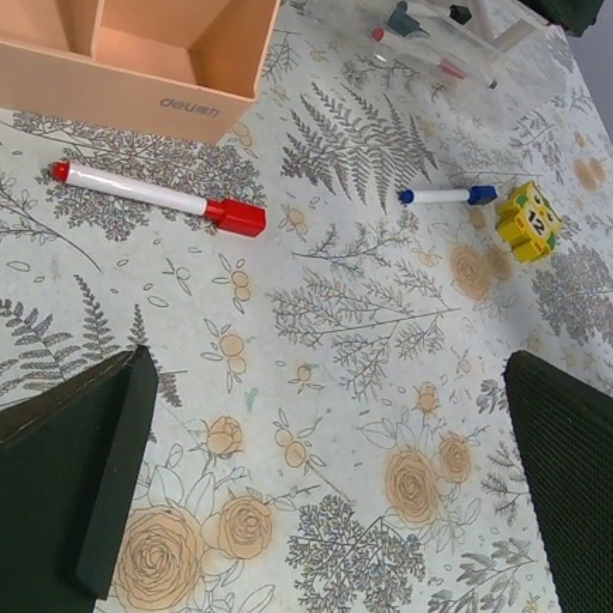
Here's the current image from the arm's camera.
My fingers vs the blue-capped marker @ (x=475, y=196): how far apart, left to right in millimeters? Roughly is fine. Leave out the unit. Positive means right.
110
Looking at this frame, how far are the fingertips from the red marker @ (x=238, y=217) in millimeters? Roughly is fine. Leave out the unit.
177
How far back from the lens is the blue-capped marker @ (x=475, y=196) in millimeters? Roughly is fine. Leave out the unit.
471
